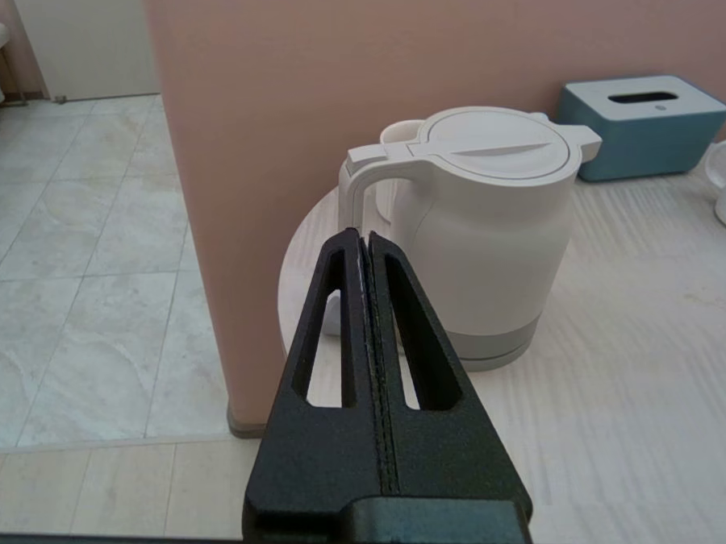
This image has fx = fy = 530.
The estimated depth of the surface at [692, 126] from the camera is 67.3 centimeters.
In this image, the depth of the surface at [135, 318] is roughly 154.0 centimeters.
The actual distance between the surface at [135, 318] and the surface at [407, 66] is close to 120.1 centimeters.
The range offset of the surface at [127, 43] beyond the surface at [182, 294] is 84.4 centimeters.
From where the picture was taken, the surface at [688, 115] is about 66.3 centimeters away.
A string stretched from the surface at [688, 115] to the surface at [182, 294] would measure 138.1 centimeters.
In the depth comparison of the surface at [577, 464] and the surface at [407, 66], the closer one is the surface at [577, 464].
